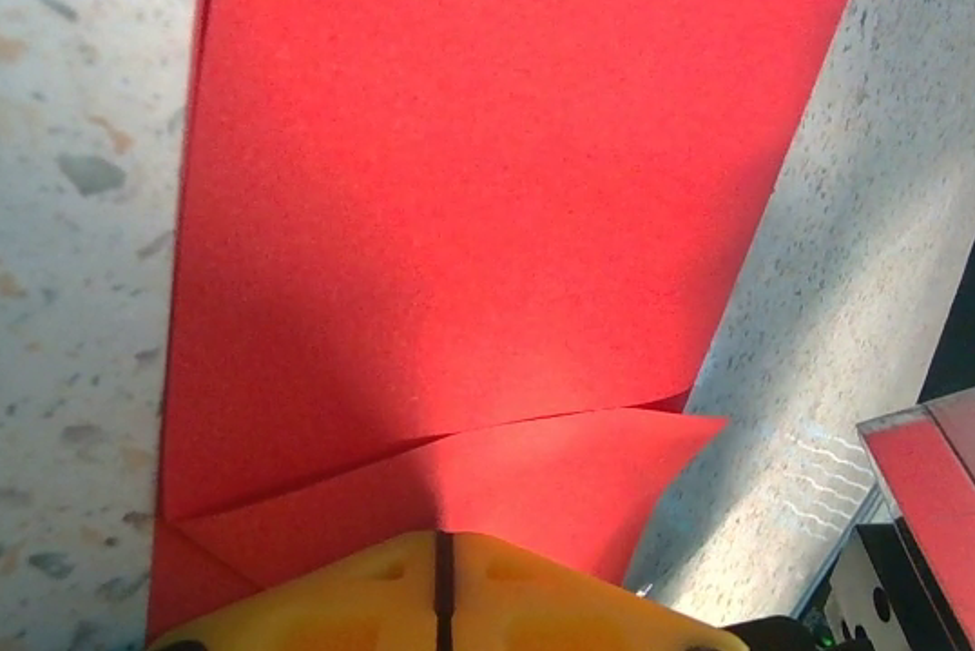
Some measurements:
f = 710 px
> From the tips of the fingers, how far is it to the red sheet at x=497, y=106? (Unit: mm)
approximately 59 millimetres
